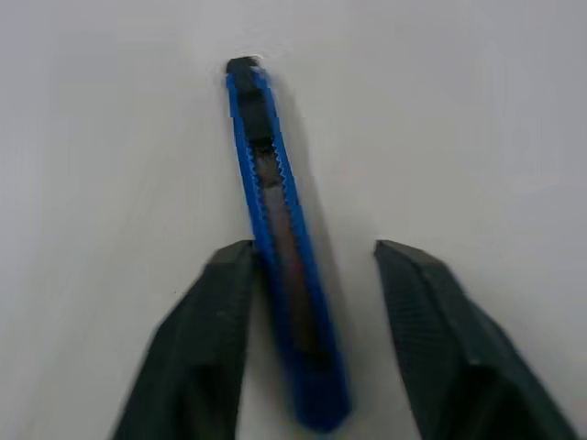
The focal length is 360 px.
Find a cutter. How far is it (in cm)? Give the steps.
Pixel: (279, 247)
Opposite edges: (257, 251), (309, 238)
Size in the image = √((309 - 257)² + (251 - 238)²) = 54 px
True size ≈ 1.5 cm
Distance from the camera = focal length · true size / size in the image = 360 · 1.5 / 54 = 10.0 cm
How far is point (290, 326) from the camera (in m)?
0.10
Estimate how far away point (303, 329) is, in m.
0.10
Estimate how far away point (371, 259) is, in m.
0.10
